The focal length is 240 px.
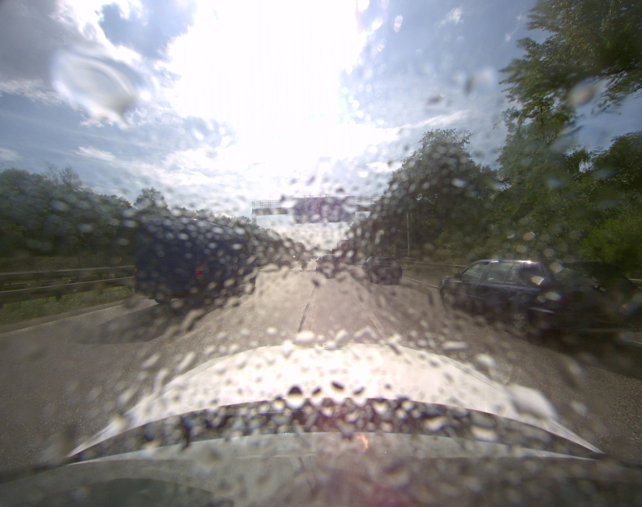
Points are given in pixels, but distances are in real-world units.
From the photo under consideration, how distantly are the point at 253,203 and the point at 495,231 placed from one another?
26.3 meters

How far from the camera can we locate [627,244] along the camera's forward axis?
31.7ft

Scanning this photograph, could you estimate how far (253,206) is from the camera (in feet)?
102

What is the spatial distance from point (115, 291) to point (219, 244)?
5.19m

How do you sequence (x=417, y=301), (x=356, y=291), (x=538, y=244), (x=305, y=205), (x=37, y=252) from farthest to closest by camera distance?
(x=37, y=252), (x=305, y=205), (x=538, y=244), (x=356, y=291), (x=417, y=301)

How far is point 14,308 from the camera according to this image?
6.17 m

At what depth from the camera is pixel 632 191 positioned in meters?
11.9

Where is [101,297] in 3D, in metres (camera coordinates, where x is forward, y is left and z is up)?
(8.05, 7.51, -1.50)

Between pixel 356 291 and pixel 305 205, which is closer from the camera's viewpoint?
pixel 356 291

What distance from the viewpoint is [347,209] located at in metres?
30.8

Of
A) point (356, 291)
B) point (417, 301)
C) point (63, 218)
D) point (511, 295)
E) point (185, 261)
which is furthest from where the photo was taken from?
point (63, 218)

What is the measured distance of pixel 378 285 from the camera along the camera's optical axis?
11838mm

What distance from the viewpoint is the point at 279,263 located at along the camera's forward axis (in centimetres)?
2603

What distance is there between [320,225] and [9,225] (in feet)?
167

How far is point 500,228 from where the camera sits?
61.6 feet

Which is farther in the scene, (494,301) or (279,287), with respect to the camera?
(279,287)

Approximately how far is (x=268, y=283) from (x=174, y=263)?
6890mm

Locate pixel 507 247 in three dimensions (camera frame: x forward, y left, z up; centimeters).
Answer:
(1624, -1231, 28)

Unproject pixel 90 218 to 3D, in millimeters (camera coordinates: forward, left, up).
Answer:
(42575, 41659, 5842)

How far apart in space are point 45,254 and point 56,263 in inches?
580

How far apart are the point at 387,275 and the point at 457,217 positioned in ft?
66.2

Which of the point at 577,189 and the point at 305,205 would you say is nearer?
the point at 577,189

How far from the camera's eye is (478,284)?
17.3 ft
